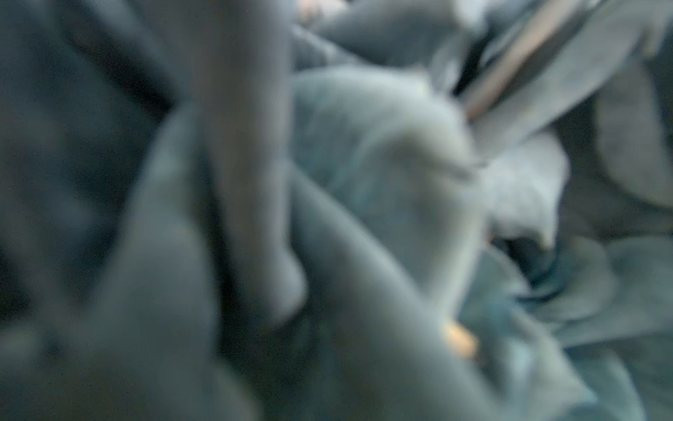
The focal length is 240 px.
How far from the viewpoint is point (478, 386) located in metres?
0.058

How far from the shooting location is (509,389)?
8.2 centimetres

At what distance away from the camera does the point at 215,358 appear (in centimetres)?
5.5

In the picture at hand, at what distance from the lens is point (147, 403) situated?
0.154ft

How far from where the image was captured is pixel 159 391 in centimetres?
4.8

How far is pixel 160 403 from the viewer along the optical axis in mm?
47

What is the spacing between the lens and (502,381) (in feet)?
0.278

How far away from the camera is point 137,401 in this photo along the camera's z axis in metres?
0.047
